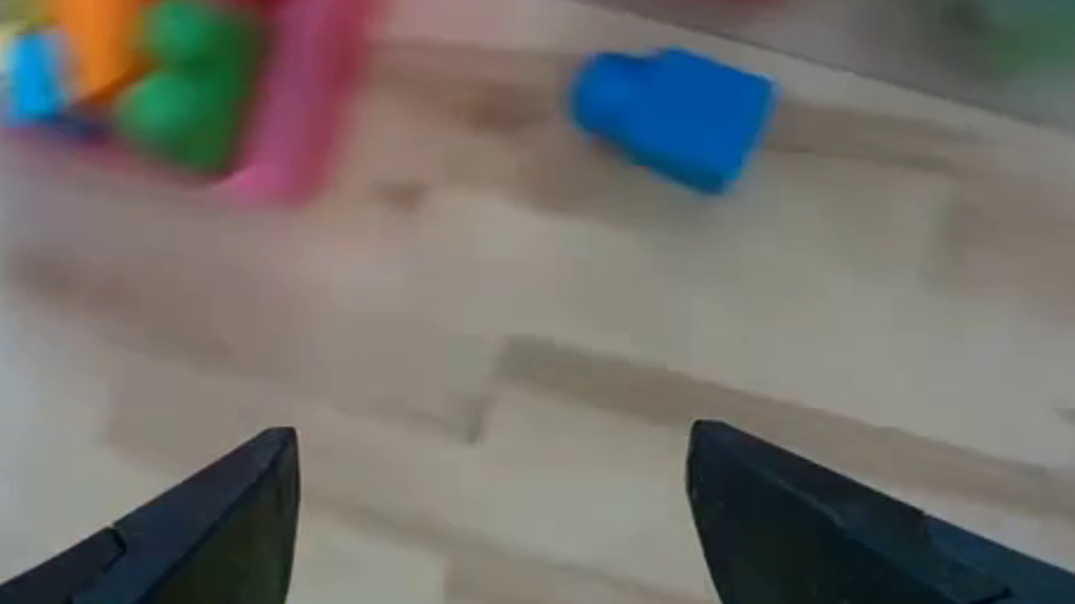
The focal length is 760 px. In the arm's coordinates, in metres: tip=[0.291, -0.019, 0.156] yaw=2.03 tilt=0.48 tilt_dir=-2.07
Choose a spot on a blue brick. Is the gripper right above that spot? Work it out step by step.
Blue brick: at (672, 113)
Spot straight below the gripper: (606, 407)
Error right in the image ≈ 0.023 m
Error up in the image ≈ 0.094 m
Image right, in the arm's axes = (cos(yaw), sin(yaw)) = (cos(2.03), sin(2.03)) = (-0.443, 0.896)
Image up, in the arm's axes = (-sin(yaw), cos(yaw)) = (-0.896, -0.443)
Move = error right · image right + error up · image up = 0.023 · (-0.443, 0.896) + 0.094 · (-0.896, -0.443) = (-0.094, -0.021) m
New position = tip + move = (0.291, -0.019) + (-0.094, -0.021) = (0.197, -0.040) m
Length of the move = √((-0.094)² + (-0.021)²) = 0.096 m
Lined up (within 0.02 m)? 0.096 ≥ 0.02, so no
